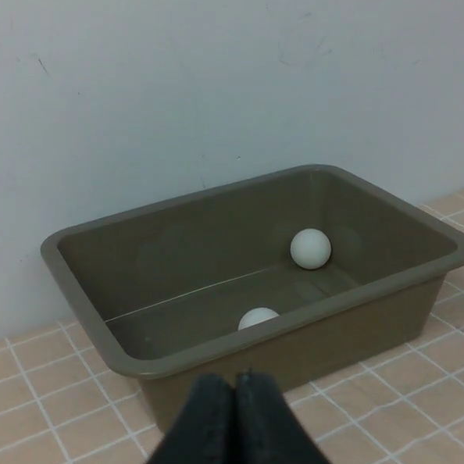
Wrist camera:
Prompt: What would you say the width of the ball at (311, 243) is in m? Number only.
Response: 0.039

